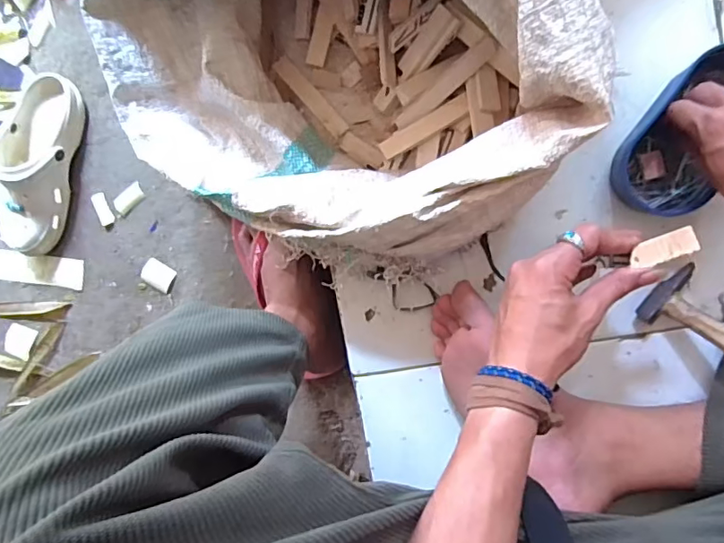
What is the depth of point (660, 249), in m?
0.395
